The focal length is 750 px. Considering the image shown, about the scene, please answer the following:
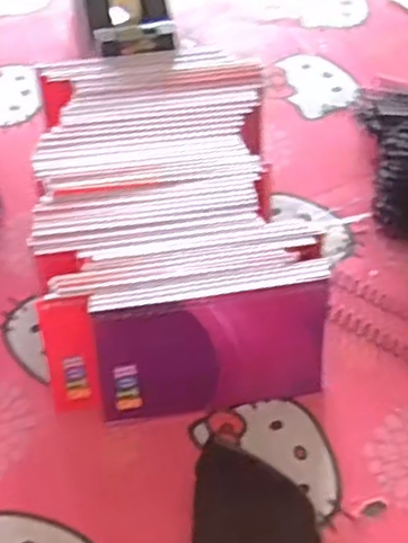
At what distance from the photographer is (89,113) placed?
488 mm

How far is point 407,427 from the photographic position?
0.45 m

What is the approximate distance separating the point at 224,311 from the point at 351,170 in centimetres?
19.9

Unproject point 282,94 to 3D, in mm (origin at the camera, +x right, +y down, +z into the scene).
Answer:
(65, -147, 615)

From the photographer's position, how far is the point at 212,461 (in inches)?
16.20

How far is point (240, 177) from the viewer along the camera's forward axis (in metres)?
0.46

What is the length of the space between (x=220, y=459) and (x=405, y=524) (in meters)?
0.10

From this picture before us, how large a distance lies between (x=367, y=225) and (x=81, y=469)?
255mm

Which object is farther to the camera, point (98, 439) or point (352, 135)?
point (352, 135)

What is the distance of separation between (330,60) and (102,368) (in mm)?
365

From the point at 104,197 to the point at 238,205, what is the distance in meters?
0.08

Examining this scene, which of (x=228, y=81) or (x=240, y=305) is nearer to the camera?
(x=240, y=305)

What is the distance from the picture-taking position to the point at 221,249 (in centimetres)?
42.9

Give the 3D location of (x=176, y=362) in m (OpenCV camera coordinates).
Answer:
(-0.016, 0.050, 0.429)

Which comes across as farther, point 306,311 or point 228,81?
point 228,81

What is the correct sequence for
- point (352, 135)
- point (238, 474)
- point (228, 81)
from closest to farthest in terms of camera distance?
point (238, 474)
point (228, 81)
point (352, 135)

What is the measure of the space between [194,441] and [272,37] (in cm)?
37.7

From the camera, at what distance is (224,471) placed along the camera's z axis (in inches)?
16.05

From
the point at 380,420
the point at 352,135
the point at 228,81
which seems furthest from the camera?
the point at 352,135

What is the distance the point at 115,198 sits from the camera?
44.7 cm

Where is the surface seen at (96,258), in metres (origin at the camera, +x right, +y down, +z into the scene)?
(-0.060, -0.007, 0.420)

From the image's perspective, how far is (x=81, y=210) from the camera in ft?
1.44

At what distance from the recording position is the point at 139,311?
40.2 cm
